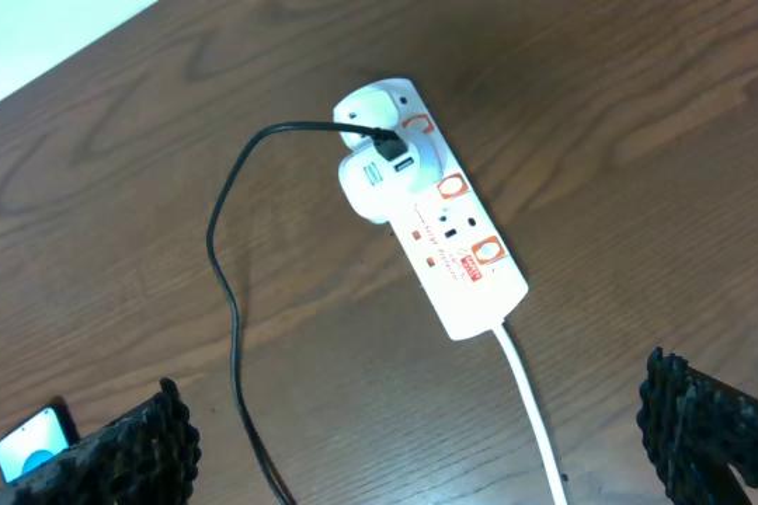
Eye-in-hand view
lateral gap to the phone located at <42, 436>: 31 cm left
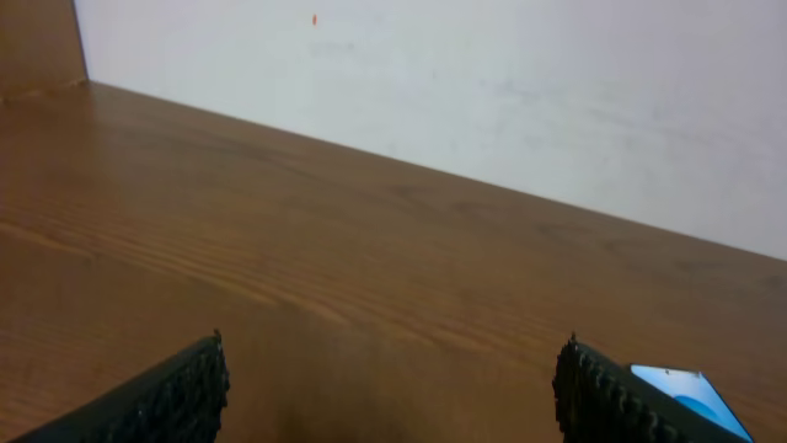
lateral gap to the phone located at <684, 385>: 24 cm right
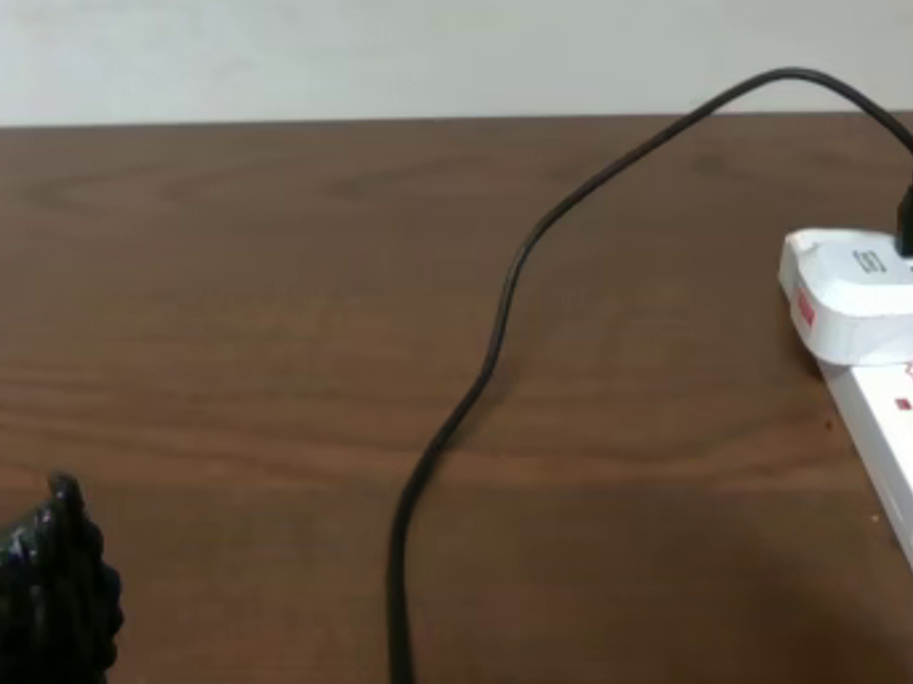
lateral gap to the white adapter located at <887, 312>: 14 cm right
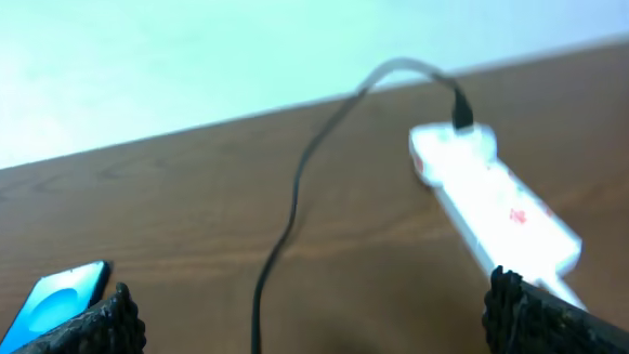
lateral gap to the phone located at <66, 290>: 23 cm left
